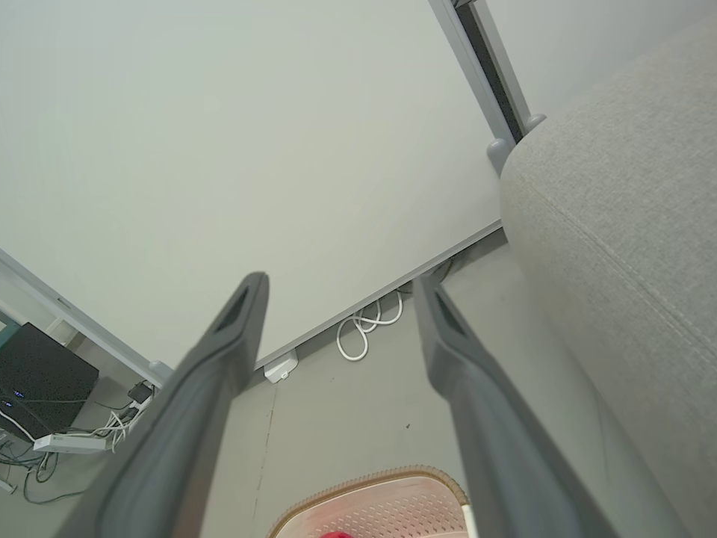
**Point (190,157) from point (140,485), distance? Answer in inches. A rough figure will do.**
28 inches

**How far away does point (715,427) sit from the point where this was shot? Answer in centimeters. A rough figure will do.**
18 centimeters

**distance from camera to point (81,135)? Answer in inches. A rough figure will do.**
24 inches

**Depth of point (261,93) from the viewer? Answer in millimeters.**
612 millimeters

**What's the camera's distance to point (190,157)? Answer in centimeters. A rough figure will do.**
66 centimeters

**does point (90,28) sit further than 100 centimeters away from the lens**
no

